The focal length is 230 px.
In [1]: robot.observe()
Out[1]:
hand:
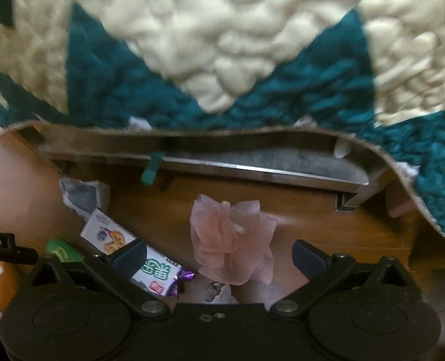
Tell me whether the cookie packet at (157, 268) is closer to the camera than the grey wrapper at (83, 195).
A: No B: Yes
B

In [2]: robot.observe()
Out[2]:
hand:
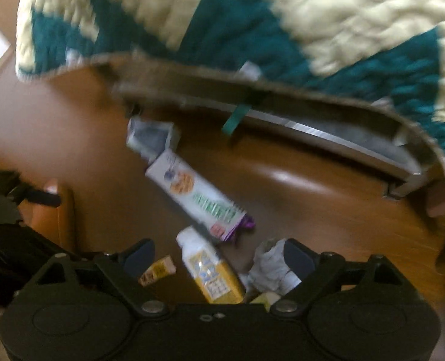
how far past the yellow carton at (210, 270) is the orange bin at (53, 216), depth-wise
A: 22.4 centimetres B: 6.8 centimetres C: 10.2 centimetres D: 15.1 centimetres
B

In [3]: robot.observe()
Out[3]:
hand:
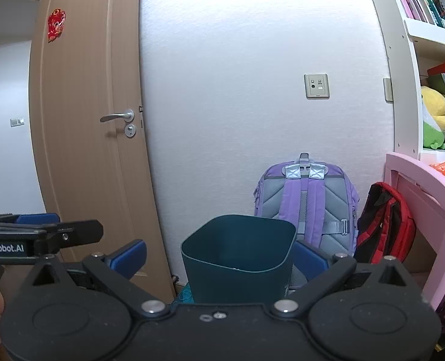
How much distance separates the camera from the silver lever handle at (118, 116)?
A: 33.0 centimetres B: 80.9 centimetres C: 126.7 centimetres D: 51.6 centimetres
B

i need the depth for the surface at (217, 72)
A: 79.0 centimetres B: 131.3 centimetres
A

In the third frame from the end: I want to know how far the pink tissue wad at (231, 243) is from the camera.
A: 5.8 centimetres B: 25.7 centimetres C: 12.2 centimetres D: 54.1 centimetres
B

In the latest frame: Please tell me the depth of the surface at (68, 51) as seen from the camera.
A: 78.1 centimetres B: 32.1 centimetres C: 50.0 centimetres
A

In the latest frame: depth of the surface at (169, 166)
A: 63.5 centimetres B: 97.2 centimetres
B

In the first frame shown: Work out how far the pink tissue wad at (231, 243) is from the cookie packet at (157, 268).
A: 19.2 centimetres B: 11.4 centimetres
B

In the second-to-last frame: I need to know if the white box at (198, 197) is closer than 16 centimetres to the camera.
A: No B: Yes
A

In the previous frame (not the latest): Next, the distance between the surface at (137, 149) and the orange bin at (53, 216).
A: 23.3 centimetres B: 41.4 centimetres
A

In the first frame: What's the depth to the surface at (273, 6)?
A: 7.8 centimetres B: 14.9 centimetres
A

